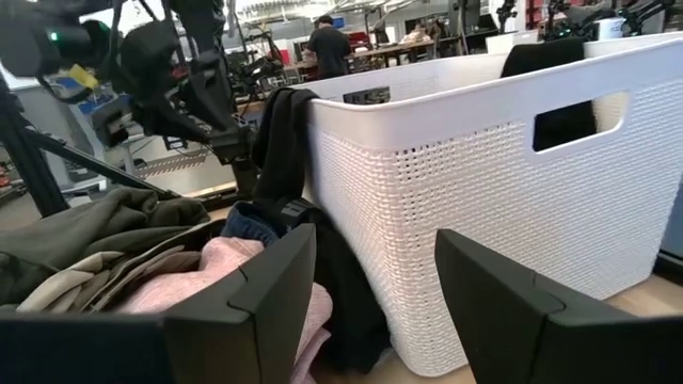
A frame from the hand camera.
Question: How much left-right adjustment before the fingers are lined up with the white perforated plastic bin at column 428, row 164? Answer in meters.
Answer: It comes to 0.034 m right.

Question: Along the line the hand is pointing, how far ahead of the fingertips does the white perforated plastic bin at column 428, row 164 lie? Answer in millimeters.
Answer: About 75 mm, forward only.

